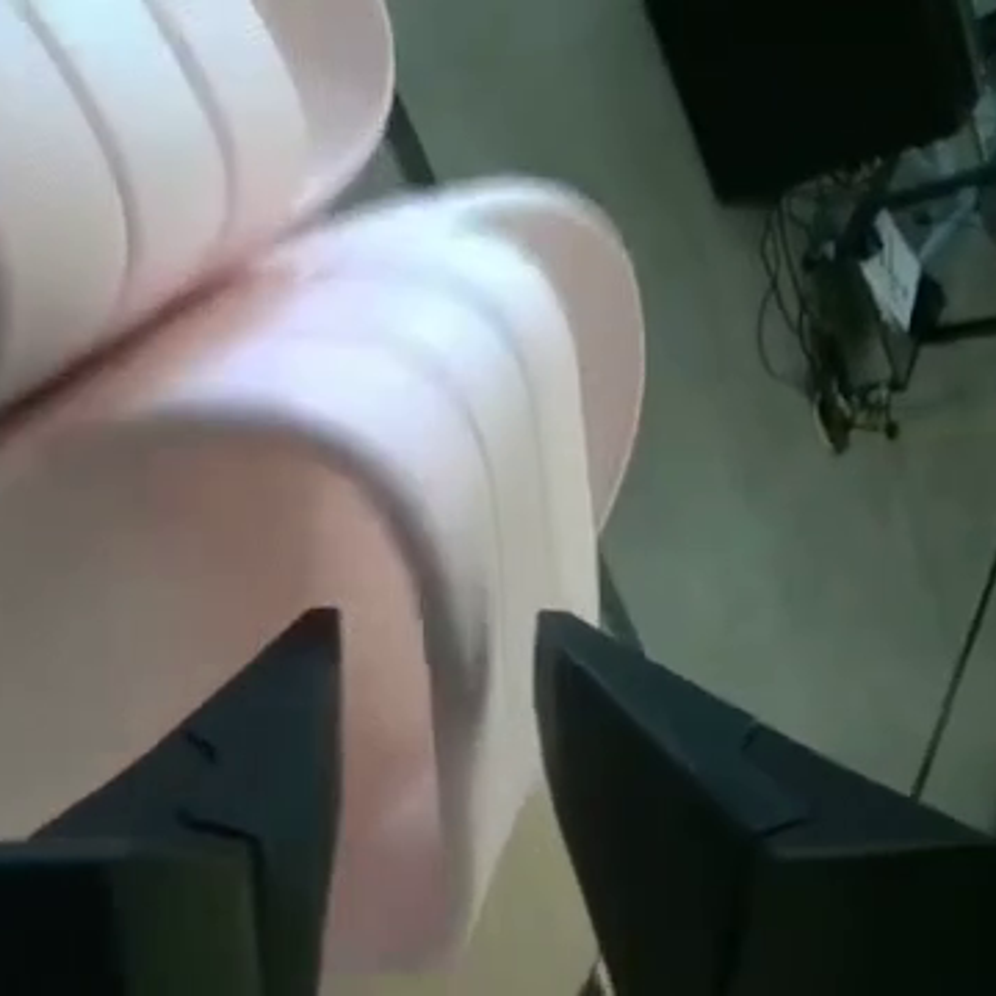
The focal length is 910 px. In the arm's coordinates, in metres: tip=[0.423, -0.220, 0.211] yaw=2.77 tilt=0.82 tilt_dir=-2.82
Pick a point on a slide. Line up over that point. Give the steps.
Slide: pixel (446, 651)
Where the gripper would land: (462, 646)
Error right in the picture ~ -0.004 m
Error up in the picture ~ -0.001 m
Picture right, in the arm's axes = (cos(yaw), sin(yaw)) = (cos(2.77), sin(2.77)) = (-0.932, 0.363)
Picture up, in the arm's axes = (-sin(yaw), cos(yaw)) = (-0.363, -0.932)
Move = error right * picture right + error up * picture up = -0.004 * (-0.932, 0.363) + (-0.001) * (-0.363, -0.932) = (0.004, -0.001) m
Goal = tip + move = (0.423, -0.220) + (0.004, -0.001) = (0.427, -0.221) m
Length of the move = sqrt(0.004**2 + (-0.001)**2) = 0.004 m
Lined up before moving (within 0.02 m)? 0.004 < 0.02, so yes
